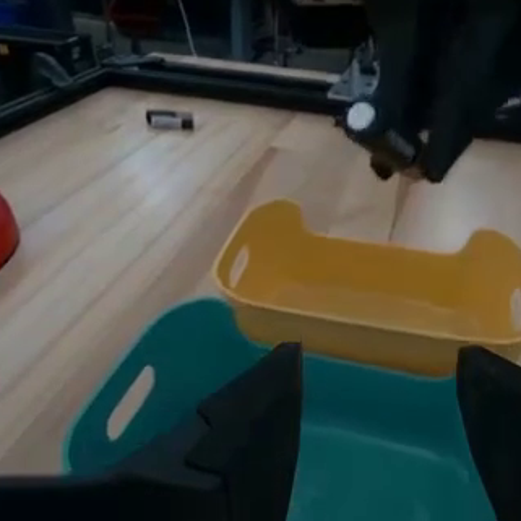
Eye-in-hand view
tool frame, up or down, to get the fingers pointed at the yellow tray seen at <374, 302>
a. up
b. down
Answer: b. down
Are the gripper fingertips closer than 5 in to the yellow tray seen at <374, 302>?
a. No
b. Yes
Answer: a. No
